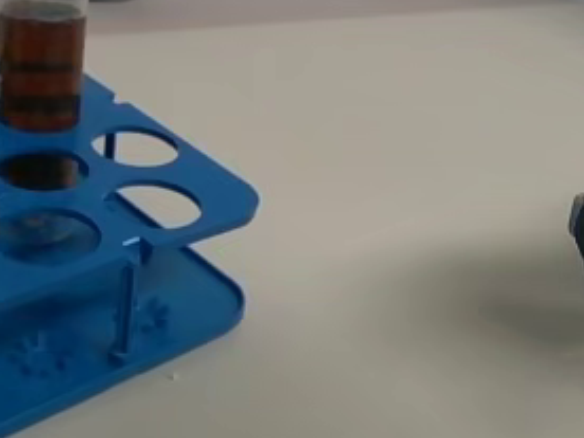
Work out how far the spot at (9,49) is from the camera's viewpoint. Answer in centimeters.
25.6cm
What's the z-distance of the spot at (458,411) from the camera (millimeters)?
249mm
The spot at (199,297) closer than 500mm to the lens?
yes
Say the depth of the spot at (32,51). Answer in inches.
10.0in
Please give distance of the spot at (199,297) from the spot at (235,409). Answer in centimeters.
5.0cm
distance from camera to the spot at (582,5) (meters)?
0.767m
